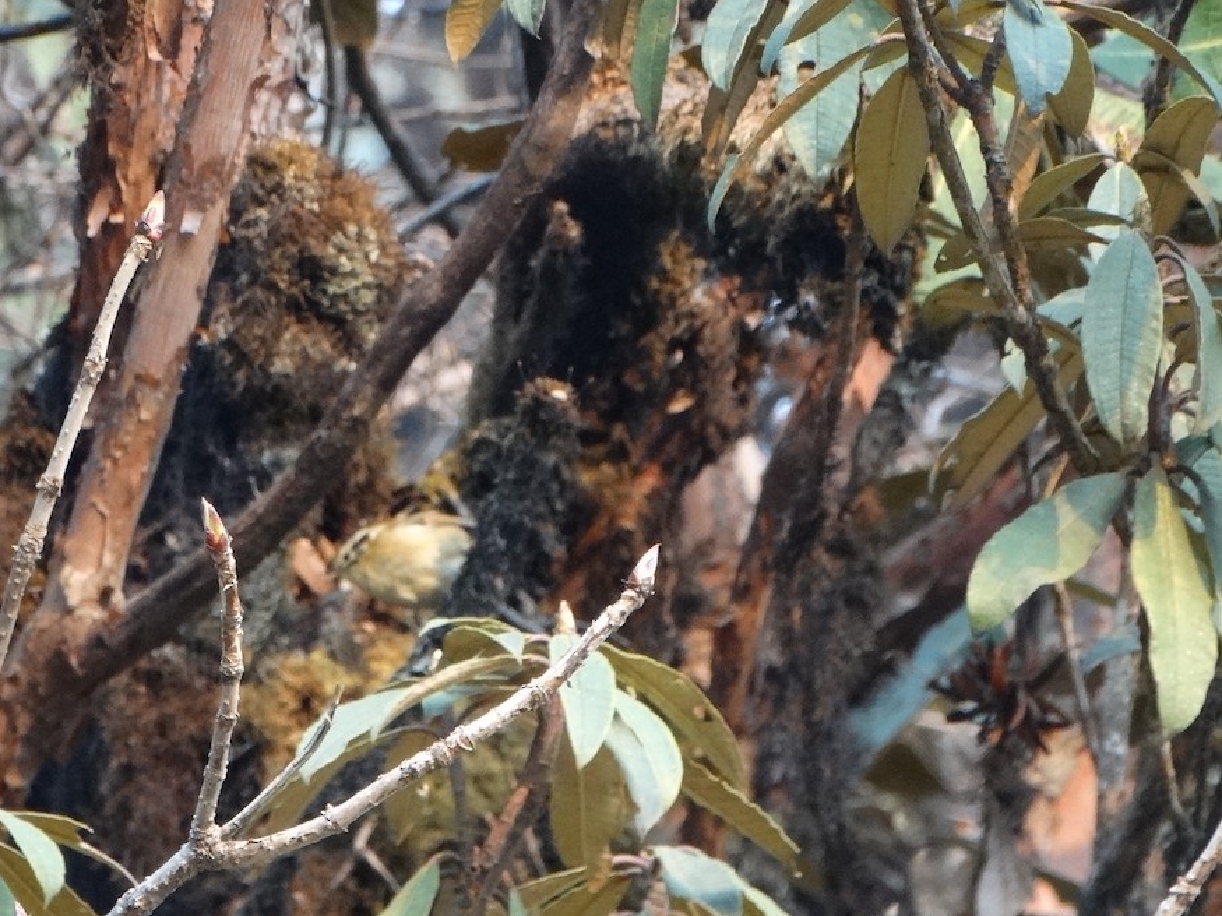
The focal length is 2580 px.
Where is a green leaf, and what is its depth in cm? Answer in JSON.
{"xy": [1173, 605], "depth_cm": 130.9}
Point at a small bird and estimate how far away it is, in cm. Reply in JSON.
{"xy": [405, 559], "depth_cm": 168.9}
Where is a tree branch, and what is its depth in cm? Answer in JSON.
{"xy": [381, 355], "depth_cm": 142.2}
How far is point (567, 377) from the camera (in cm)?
169.1
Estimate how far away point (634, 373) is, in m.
1.686
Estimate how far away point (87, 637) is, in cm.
143.3
